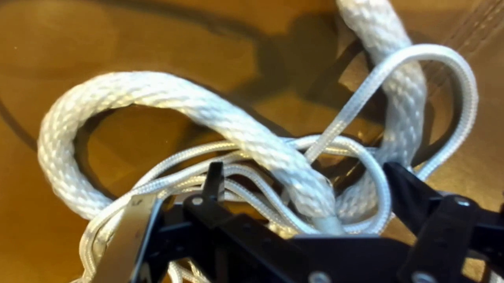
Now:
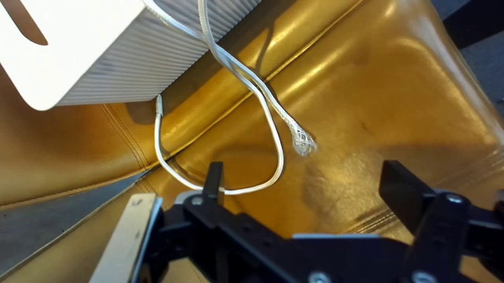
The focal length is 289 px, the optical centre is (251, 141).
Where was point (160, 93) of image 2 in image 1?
out of view
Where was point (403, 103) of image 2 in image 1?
out of view
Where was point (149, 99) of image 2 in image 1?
out of view
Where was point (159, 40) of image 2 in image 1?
out of view
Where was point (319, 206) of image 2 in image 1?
hidden
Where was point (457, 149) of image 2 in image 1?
out of view
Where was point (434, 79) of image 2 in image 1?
out of view
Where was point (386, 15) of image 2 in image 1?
out of view
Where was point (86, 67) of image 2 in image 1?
out of view
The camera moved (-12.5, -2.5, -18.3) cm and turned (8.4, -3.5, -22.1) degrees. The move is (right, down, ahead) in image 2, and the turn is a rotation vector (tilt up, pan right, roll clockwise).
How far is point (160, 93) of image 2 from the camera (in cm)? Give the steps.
In image 1: out of view, so can't triangulate
Estimated depth ≈ 38.7 cm
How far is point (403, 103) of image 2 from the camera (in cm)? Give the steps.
In image 1: out of view, so can't triangulate
Estimated depth ≈ 32.2 cm
